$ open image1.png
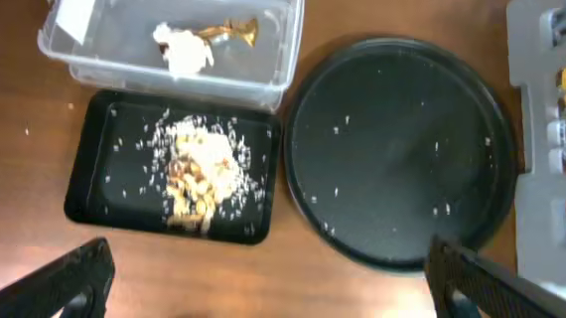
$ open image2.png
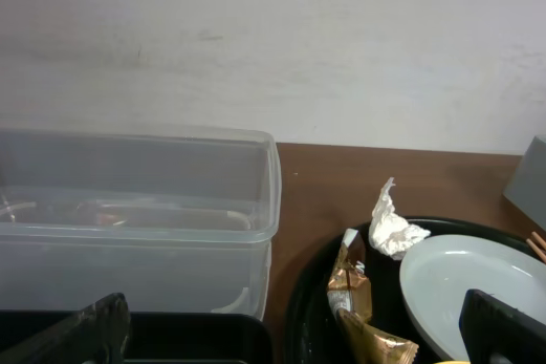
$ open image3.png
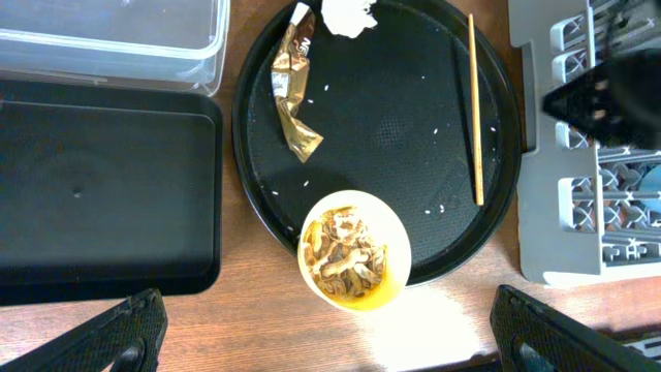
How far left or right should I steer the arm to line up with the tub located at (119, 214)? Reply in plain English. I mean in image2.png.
To be in line with the tub located at (119, 214), the fingertips should slide 0.206 meters to the left.

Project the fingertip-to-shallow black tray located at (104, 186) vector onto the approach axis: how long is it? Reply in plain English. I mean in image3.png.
Depth-wise, along the approach, the shallow black tray located at (104, 186) lies in front of the fingers by 0.220 meters.

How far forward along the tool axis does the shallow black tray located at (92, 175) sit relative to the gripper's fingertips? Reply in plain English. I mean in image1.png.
Projected onto the approach axis, the distance from the fingertips to the shallow black tray located at (92, 175) comes to 0.317 meters.

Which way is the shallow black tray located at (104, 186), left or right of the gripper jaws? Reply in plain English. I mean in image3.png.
To bring the tool in line with the shallow black tray located at (104, 186), nudge it left.

